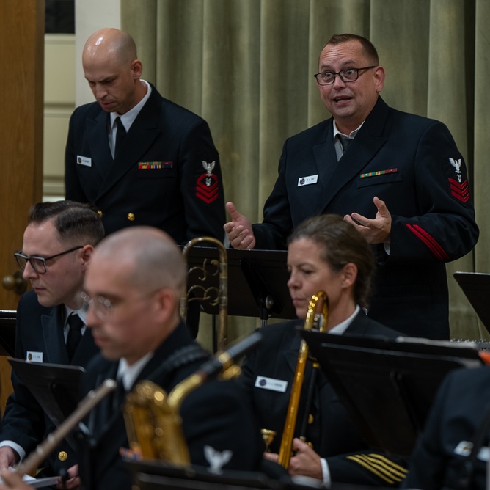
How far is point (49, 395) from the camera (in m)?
5.520
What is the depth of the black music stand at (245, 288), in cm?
749.6
